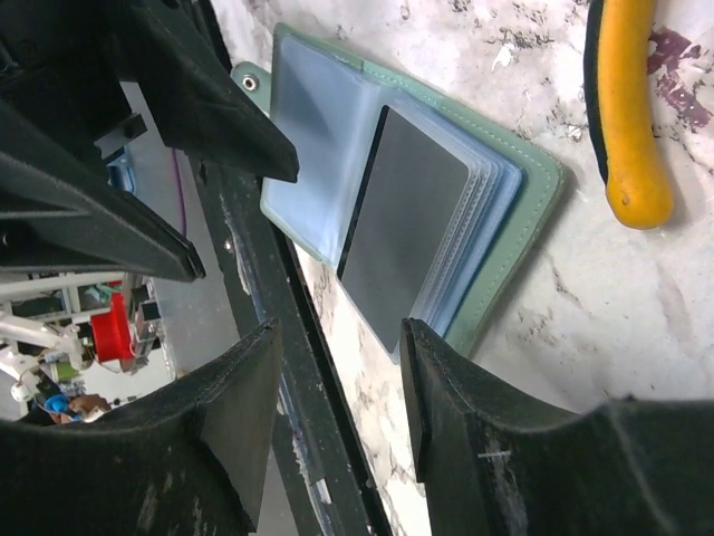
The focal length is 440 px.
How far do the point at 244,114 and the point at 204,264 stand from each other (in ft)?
1.017

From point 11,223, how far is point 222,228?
0.768 ft

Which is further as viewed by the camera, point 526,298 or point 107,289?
point 107,289

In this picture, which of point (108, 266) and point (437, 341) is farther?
point (108, 266)

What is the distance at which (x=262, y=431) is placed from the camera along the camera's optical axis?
0.389 ft

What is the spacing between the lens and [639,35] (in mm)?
97

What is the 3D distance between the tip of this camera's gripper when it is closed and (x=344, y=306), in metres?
0.091

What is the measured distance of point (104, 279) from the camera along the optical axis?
191.5 centimetres

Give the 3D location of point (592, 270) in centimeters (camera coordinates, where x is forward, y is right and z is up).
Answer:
(12.3, 6.6, 0.0)

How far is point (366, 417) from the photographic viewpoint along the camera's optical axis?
240 mm

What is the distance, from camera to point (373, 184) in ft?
0.583

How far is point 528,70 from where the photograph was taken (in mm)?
130

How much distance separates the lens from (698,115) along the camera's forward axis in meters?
0.098

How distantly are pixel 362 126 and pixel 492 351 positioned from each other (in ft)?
0.333

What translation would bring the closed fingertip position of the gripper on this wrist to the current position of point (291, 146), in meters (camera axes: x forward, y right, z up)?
(0.027, -0.022, 0.069)

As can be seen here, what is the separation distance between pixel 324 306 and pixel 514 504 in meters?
0.208

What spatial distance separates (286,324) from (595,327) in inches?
8.86

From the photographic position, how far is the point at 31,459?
42 millimetres

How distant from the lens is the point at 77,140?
0.174 meters

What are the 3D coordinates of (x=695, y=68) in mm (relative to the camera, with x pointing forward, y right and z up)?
(97, 75, 45)

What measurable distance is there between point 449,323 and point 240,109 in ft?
0.372

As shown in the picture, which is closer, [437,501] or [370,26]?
[437,501]

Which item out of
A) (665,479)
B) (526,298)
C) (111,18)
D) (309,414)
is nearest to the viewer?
(665,479)

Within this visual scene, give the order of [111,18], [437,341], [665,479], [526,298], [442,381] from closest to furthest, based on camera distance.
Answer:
1. [665,479]
2. [442,381]
3. [437,341]
4. [526,298]
5. [111,18]

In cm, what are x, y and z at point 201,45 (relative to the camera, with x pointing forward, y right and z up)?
(16.8, -6.2, 8.8)

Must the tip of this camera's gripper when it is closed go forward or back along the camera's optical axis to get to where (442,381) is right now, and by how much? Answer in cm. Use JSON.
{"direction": "back", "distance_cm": 5.8}

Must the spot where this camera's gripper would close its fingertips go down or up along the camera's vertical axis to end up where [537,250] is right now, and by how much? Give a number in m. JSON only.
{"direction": "up", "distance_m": 0.026}
